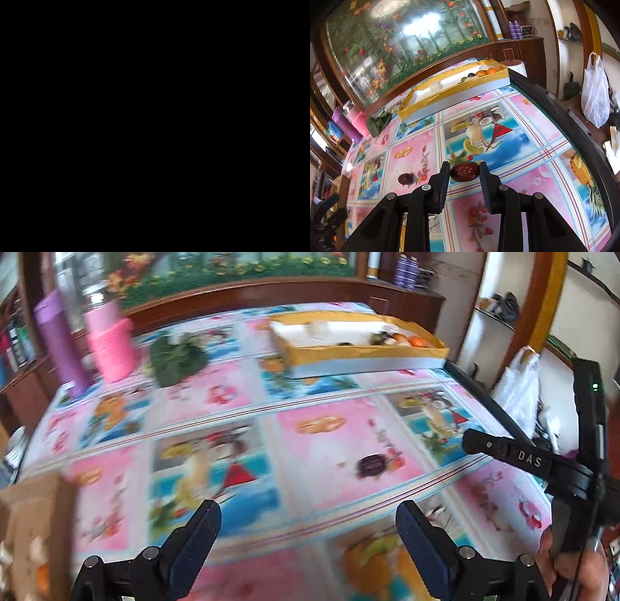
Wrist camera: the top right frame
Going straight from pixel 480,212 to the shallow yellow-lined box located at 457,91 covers 23 centimetres.
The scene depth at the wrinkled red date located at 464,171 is 11 centimetres.
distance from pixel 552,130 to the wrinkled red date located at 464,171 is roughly 14 centimetres
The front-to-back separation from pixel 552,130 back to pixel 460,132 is 7 centimetres.
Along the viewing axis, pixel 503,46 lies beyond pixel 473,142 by 78 centimetres.
